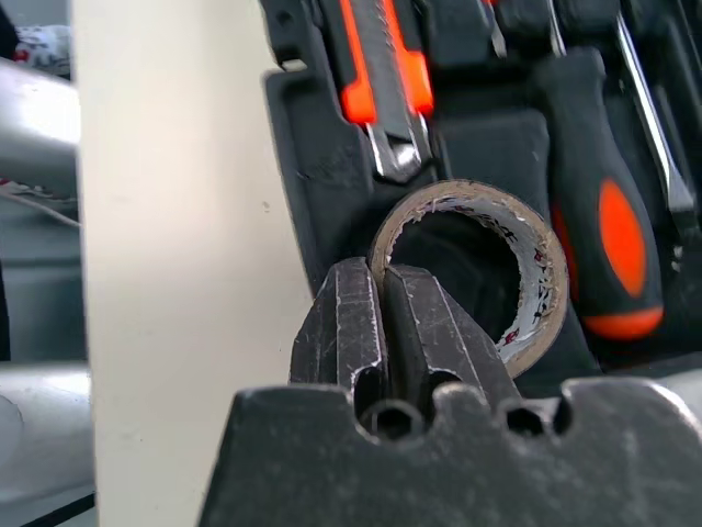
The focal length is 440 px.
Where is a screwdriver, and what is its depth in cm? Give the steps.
Pixel: (600, 219)
Opposite edges: (550, 180), (623, 161)
Size in the image = √((623 - 550)² + (180 - 161)²) = 75 px
Actual size ≈ 2.3 cm
Depth = focal length × actual size / size in the image = 440 × 2.3 / 75 = 13.5 cm
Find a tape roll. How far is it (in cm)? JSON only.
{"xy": [496, 209], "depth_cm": 10.9}
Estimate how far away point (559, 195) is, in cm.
13.4
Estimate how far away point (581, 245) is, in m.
0.130
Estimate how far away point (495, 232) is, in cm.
11.8
